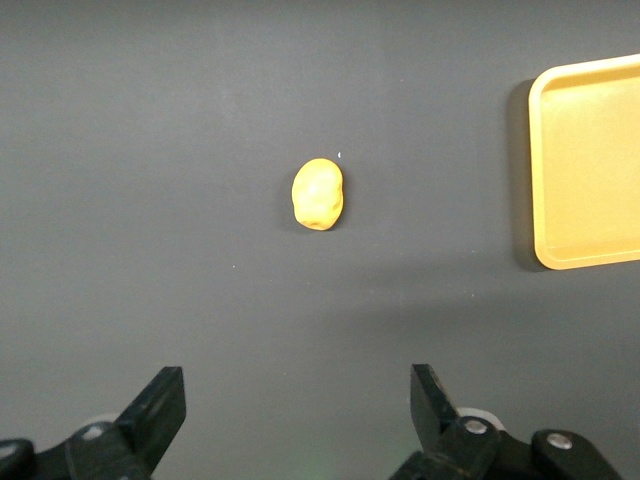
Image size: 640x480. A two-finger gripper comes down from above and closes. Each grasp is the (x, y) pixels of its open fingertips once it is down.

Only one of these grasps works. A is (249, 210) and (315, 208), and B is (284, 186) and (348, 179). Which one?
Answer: B

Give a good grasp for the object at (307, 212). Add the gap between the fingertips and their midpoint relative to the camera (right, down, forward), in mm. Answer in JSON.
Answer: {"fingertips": [[285, 195], [349, 194]], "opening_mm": 86, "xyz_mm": [-8, -66, 518]}

